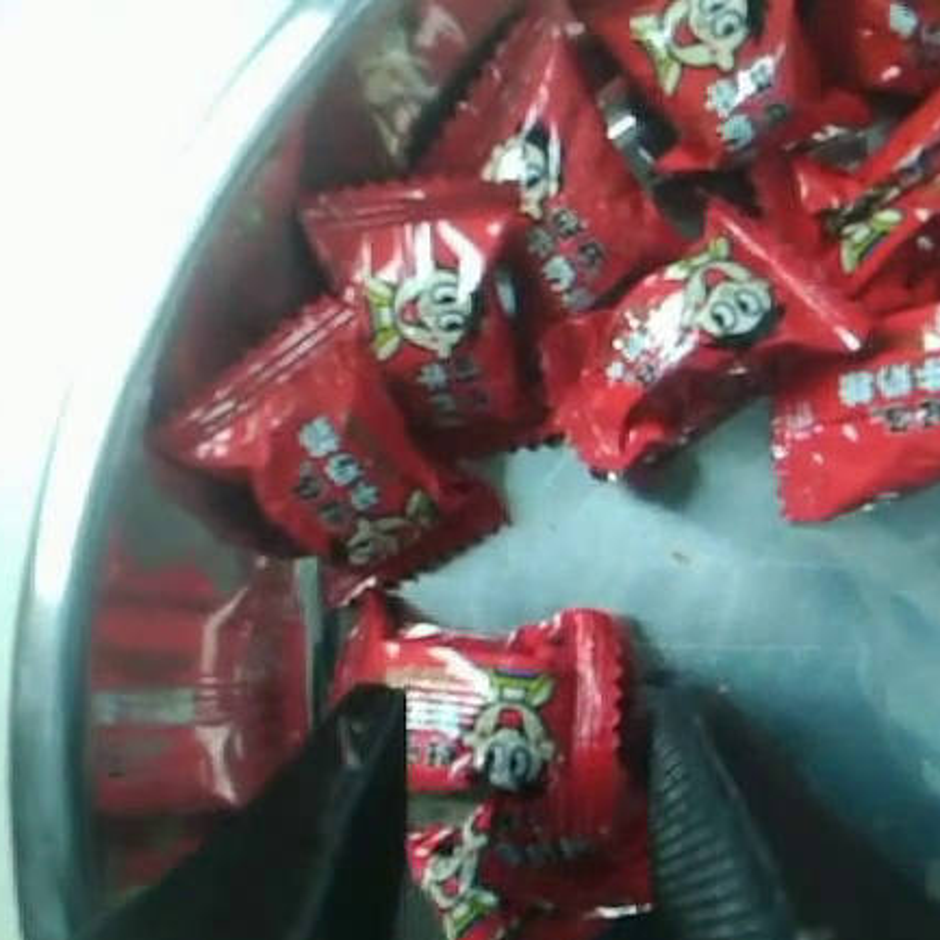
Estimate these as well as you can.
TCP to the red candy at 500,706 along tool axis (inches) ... 0.6
